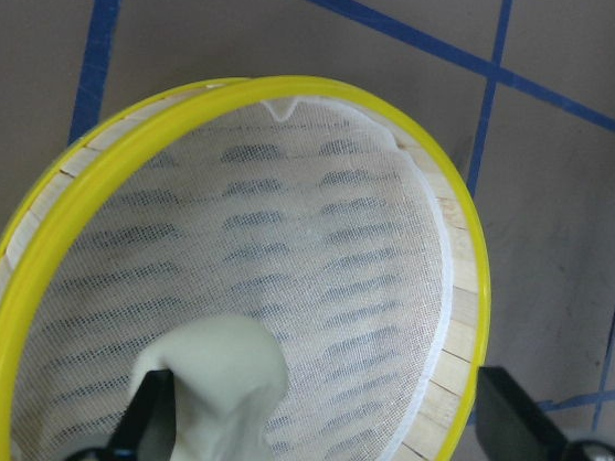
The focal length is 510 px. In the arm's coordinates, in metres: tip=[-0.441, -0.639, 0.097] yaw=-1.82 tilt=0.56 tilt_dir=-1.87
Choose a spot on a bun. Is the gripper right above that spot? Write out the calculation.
Bun: pixel (218, 378)
Going straight down, the gripper lands at: (263, 340)
Offset right in the picture: about -0.024 m
Offset up in the picture: about -0.002 m
Picture right, in the arm's axes = (cos(yaw), sin(yaw)) = (cos(-1.82), sin(-1.82)) = (-0.247, -0.969)
Picture up, in the arm's axes = (-sin(yaw), cos(yaw)) = (0.969, -0.247)
Move = offset right * picture right + offset up * picture up = -0.024 * (-0.247, -0.969) + (-0.002) * (0.969, -0.247) = (0.004, 0.024) m
New position = tip + move = (-0.441, -0.639) + (0.004, 0.024) = (-0.437, -0.615) m
Length of the move = sqrt(0.004^2 + 0.024^2) = 0.024 m
Lined up (within 0.02 m)? 0.024 >= 0.02, so no
